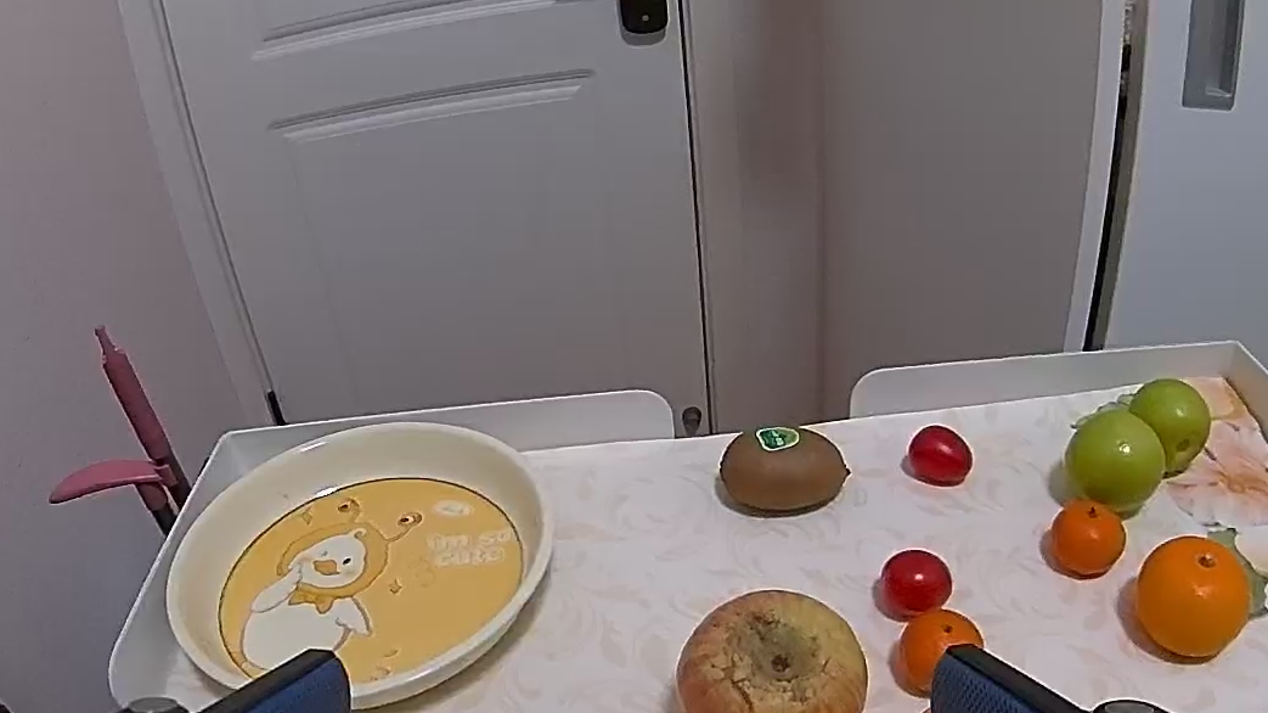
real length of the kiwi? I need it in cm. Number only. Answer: 6.5
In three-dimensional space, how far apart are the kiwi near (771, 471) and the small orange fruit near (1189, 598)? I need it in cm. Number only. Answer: 21.1
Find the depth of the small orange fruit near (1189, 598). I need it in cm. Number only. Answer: 33.8
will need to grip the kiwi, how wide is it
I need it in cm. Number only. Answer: 4.3
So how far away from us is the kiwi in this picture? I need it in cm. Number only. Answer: 44.6
